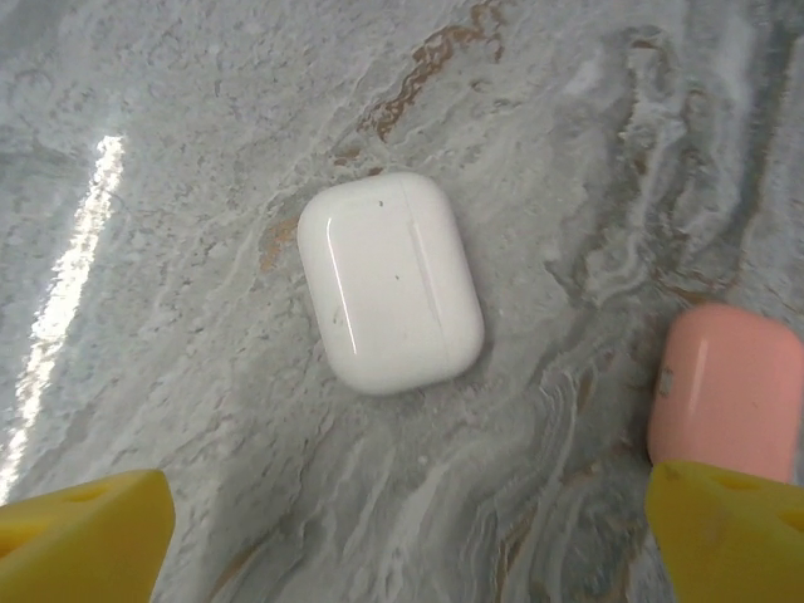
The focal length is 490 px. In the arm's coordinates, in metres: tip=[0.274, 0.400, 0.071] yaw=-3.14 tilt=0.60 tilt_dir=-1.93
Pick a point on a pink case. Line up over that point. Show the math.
Pink case: at (729, 383)
Where the gripper would land: (367, 444)
Offset right in the picture ≈ 0.107 m
Offset up in the picture ≈ 0.016 m
Picture right, in the arm's axes = (cos(yaw), sin(yaw)) = (cos(-3.14), sin(-3.14)) = (-1.000, -0.002)
Picture up, in the arm's axes = (-sin(yaw), cos(yaw)) = (0.002, -1.000)
Move = offset right × picture right + offset up × picture up = 0.107 × (-1.000, -0.002) + 0.016 × (0.002, -1.000) = (-0.107, -0.016) m
Target = tip + move = (0.274, 0.400) + (-0.107, -0.016) = (0.167, 0.384) m
Length of the move = √((-0.107)² + (-0.016)²) = 0.108 m
Lined up before moving (within 0.02 m)? 0.108 ≥ 0.02, so no
